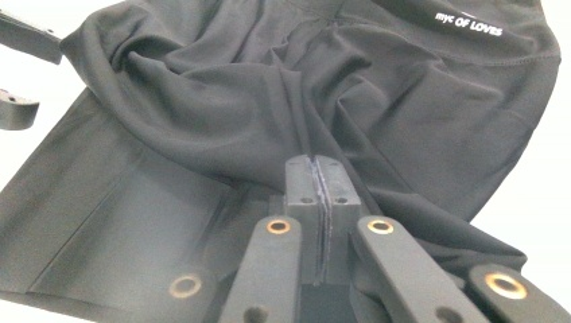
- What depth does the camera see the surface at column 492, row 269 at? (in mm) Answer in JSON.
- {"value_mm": 57}
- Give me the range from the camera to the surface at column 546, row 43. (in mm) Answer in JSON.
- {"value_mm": 228}
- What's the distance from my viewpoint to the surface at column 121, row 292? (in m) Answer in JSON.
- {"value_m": 0.135}
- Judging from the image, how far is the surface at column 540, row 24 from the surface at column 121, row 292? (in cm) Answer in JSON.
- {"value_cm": 35.0}
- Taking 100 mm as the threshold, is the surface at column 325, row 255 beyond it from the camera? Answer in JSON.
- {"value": false}
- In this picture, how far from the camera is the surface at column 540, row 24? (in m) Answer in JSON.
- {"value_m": 0.239}
